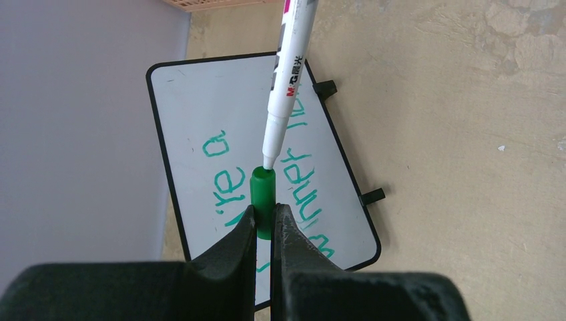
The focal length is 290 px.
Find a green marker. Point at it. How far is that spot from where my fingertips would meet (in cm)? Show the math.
Where the fingertips would meet: pixel (272, 212), depth ≈ 14.8 cm
Green marker: pixel (262, 180), depth ≈ 12.7 cm
Ahead = object depth - fingertip depth = 12.7 - 14.8 = -2.1 cm
Right of the fingertips ≈ -0.3 cm
Down from the fingertips ≈ -1.7 cm
Straight-line distance = sqrt(ahead^2 + right^2 + down^2) = sqrt((-2.1)^2 + (-0.3)^2 + (-1.7)^2) = 2.7 cm
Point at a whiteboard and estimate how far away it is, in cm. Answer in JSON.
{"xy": [209, 93], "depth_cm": 34.5}
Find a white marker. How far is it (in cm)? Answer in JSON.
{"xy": [294, 17], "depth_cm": 8.7}
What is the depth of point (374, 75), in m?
0.37
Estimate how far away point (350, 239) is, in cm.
32.6
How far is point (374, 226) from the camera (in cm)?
36.0
